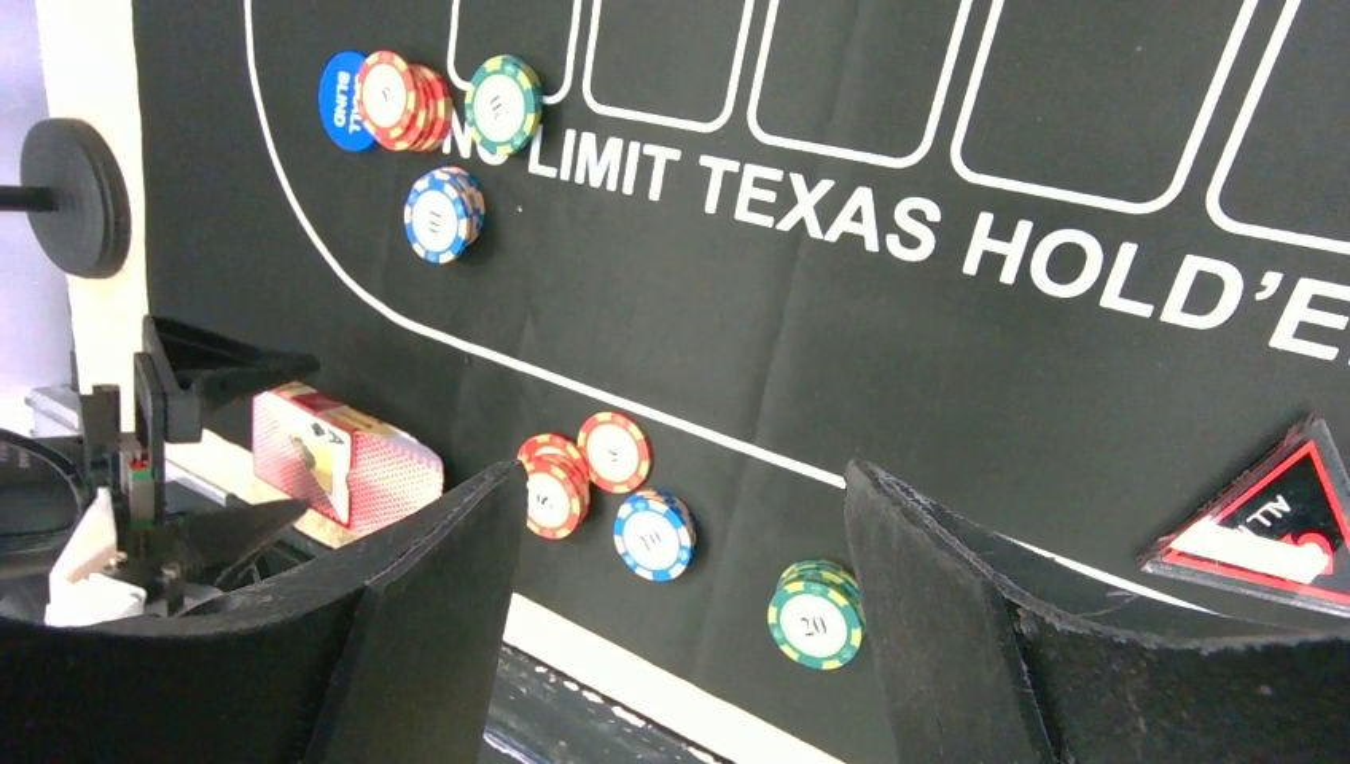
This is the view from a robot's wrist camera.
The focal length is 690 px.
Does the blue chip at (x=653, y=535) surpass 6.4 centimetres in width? No.
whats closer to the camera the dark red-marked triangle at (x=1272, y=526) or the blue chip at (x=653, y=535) The dark red-marked triangle.
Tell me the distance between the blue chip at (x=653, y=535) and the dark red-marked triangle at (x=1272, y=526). 22.6 centimetres.
